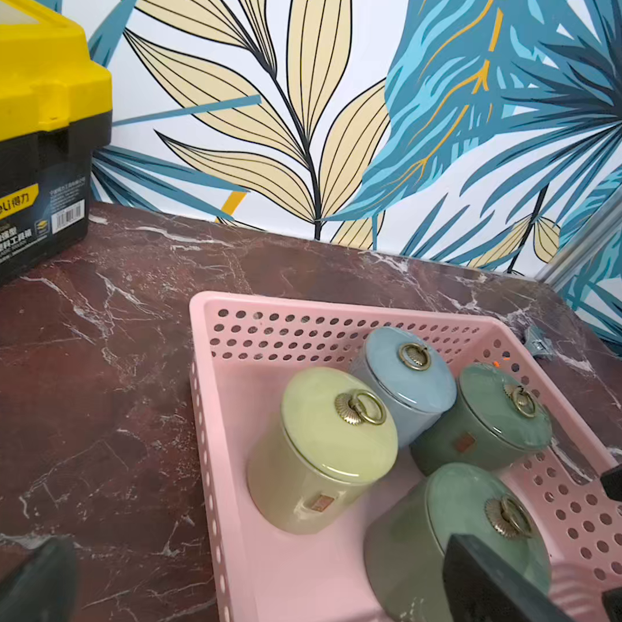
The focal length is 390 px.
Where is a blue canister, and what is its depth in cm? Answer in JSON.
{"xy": [405, 371], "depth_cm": 29.2}
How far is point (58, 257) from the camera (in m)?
0.390
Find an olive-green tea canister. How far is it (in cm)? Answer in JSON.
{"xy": [327, 447], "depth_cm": 22.9}
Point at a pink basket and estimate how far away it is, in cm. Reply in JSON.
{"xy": [301, 614], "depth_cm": 25.0}
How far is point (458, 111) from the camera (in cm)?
53.2
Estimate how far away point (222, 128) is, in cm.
47.6
